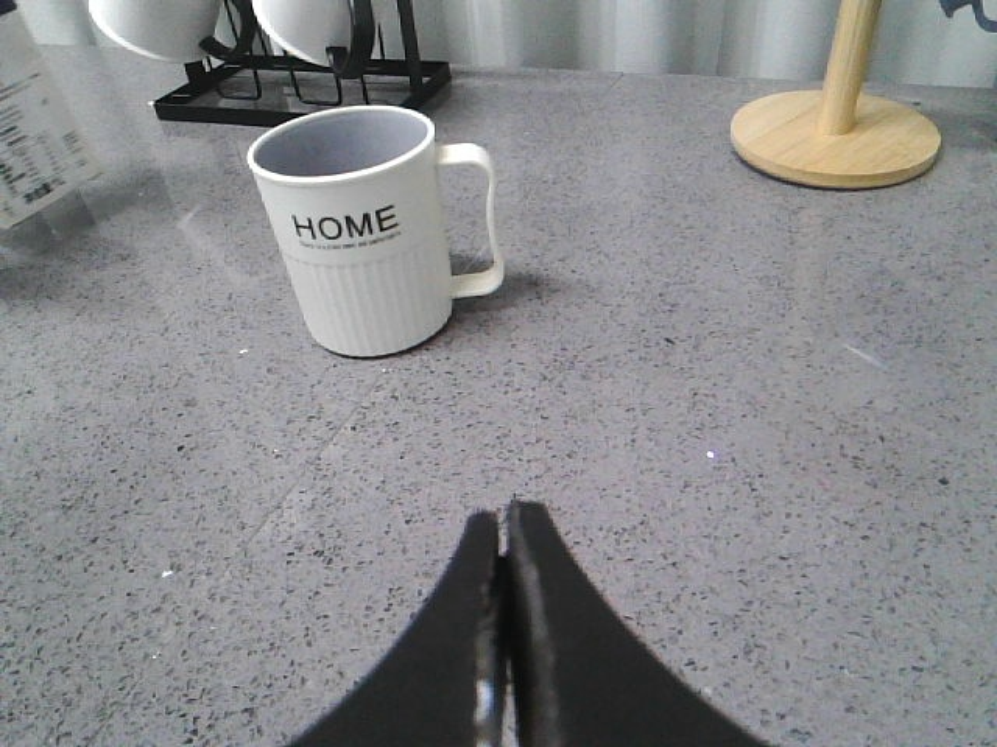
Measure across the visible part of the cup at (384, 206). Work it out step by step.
Physical span ~ 11.1 cm
Edges: (349, 108), (431, 335)
Span in the image = sqrt((431 - 349)**2 + (335 - 108)**2) = 241 px
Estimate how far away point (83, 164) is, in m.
0.500
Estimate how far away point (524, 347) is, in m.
0.360
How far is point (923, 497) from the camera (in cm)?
27.0
